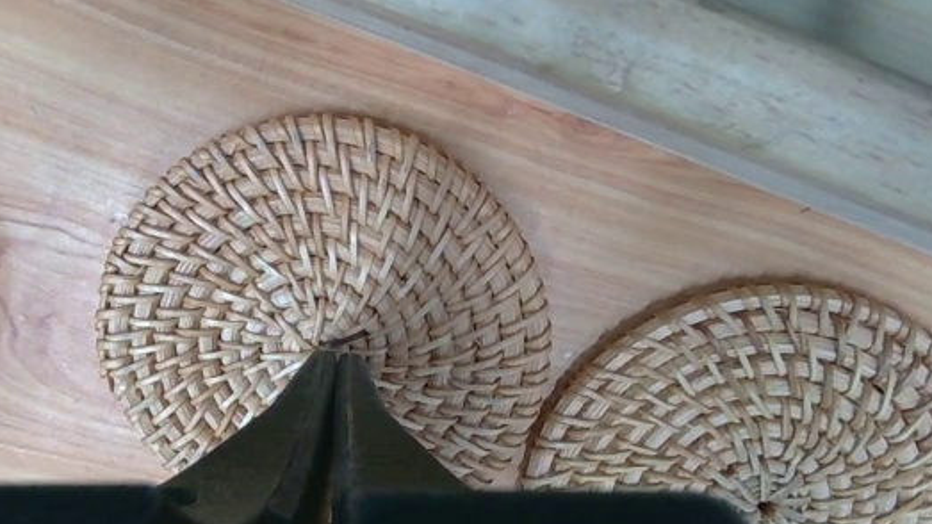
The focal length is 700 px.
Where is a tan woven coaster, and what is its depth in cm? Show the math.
Position in the image: (309, 232)
Edges: (102, 285), (545, 306)
Size in the image = sqrt((545 - 102)^2 + (306 - 285)^2) = 443 px
Physical size ≈ 9.6 cm
Distance = focal length * physical size / size in the image = 700 * 9.6 / 443 = 15.2 cm
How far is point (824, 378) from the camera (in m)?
0.15
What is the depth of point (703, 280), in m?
0.15
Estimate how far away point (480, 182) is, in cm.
14.5
